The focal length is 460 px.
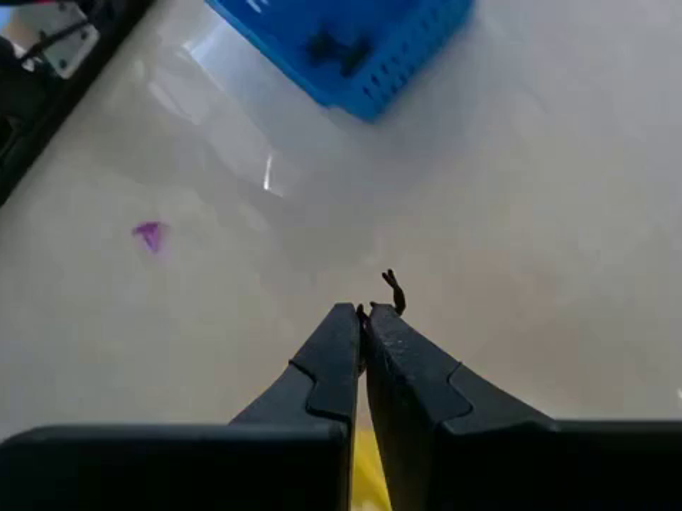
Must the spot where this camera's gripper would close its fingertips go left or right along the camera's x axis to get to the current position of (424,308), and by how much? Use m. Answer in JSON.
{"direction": "right", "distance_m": 0.037}

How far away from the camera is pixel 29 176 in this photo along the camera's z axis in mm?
413

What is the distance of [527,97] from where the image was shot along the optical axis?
244mm

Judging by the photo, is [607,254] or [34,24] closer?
[607,254]

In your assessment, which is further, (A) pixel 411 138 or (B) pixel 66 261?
(B) pixel 66 261

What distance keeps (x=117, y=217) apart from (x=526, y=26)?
1.006 ft

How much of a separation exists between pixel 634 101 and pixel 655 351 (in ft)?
0.381

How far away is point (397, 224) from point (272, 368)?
11.1 centimetres

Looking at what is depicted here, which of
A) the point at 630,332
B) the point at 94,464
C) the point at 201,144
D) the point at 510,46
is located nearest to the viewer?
the point at 94,464

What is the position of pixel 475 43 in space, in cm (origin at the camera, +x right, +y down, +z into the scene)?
(7.5, -11.9, 26.1)

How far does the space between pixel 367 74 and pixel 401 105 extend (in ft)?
0.169

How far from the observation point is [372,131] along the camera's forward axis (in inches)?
10.91

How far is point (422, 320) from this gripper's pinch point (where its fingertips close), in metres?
0.140

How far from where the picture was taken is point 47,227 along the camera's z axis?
388 mm

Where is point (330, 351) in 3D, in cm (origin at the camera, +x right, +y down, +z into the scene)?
(-0.2, 1.7, 8.1)

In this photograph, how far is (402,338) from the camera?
8.8cm

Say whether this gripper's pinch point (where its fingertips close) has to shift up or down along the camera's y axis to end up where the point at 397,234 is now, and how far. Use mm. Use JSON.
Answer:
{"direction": "up", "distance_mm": 30}

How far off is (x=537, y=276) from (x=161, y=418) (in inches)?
9.67

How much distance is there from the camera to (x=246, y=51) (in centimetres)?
33.1

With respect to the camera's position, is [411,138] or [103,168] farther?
[103,168]

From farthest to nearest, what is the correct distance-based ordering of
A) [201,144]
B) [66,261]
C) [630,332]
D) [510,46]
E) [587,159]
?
[66,261], [201,144], [510,46], [587,159], [630,332]

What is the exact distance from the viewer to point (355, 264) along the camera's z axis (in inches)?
10.46

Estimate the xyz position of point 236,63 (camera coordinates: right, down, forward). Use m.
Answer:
(-0.076, -0.139, 0.333)

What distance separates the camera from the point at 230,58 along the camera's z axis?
13.22 inches

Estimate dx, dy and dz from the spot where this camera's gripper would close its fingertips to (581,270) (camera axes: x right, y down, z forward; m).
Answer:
(0.105, -0.011, 0.110)

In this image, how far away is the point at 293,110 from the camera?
0.304 m

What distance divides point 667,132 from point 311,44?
0.205 meters
